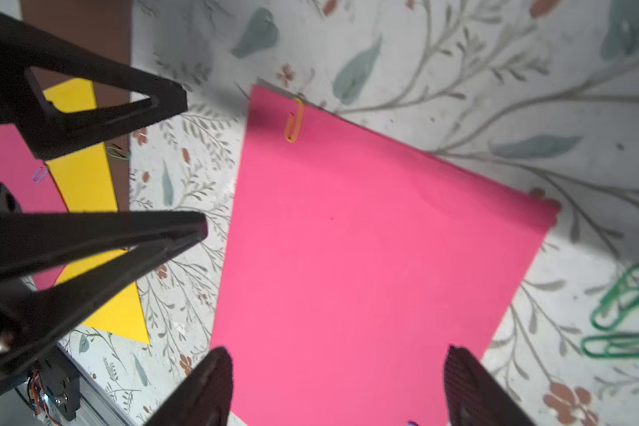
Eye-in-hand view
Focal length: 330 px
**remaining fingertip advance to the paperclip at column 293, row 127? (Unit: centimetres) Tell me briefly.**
About 10 centimetres, forward only.

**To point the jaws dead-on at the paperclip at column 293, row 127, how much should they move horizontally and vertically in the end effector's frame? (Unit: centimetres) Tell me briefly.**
You'd move 3 centimetres to the left and 3 centimetres up.

